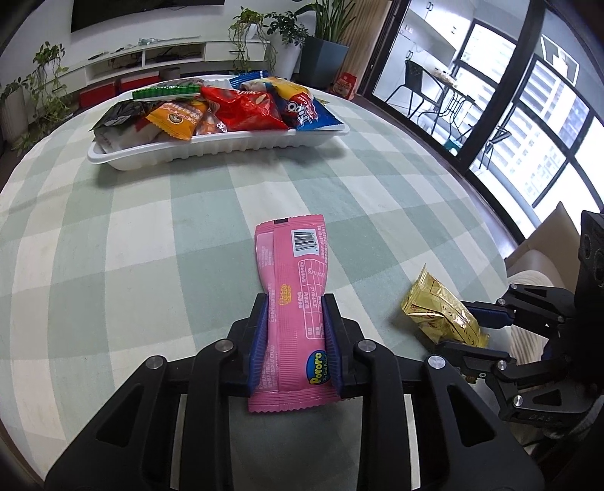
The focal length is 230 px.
estimated depth of the pink snack bar at x=292, y=286 (millimeters) = 118
estimated depth of the point at x=127, y=125 (millimeters) = 169
estimated depth of the point at x=460, y=130 (millimeters) = 2188
estimated depth of the point at x=250, y=64 (millimeters) = 1708
estimated depth of the point at x=171, y=169 (millimeters) = 197
